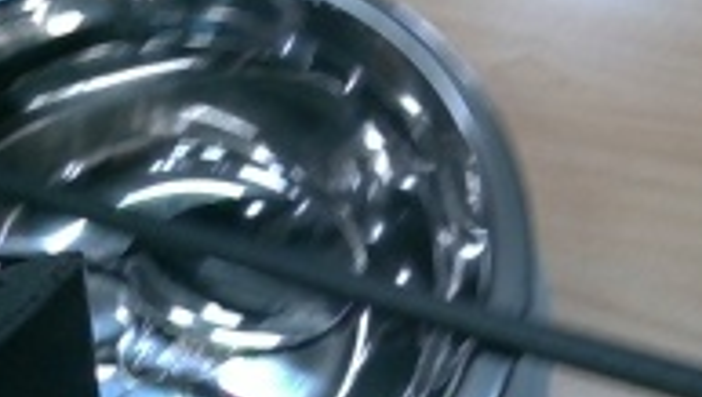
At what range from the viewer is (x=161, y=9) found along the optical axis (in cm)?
17.6

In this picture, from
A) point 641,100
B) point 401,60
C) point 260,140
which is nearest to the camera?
point 401,60

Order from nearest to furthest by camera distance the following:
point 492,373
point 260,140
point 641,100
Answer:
point 492,373 → point 260,140 → point 641,100

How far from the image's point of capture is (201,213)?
17.7 cm

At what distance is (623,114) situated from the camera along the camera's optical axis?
21.6cm

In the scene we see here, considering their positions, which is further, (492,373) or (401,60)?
(401,60)

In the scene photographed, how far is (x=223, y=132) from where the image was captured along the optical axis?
18.3 centimetres

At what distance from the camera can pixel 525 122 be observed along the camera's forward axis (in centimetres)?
21.3

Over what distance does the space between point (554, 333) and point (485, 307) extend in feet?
0.040

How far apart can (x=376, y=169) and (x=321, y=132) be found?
0.016 m

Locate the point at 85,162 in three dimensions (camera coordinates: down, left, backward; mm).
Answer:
(-8, 60, -181)

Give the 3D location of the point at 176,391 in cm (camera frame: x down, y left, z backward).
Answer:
(4.1, 3.7, -16.7)

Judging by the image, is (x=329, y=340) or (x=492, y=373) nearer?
(x=492, y=373)

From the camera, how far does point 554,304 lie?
185mm

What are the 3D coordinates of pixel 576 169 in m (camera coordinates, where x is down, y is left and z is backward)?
(-0.007, -0.059, -0.206)

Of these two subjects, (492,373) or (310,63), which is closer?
(492,373)

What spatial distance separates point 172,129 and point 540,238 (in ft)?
0.302

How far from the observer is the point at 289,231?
17.4 centimetres

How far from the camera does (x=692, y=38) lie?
0.231 meters

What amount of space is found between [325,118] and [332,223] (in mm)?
24

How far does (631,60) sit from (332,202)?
0.105 metres

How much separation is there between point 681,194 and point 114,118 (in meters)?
0.141

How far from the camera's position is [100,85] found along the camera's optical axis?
0.180m
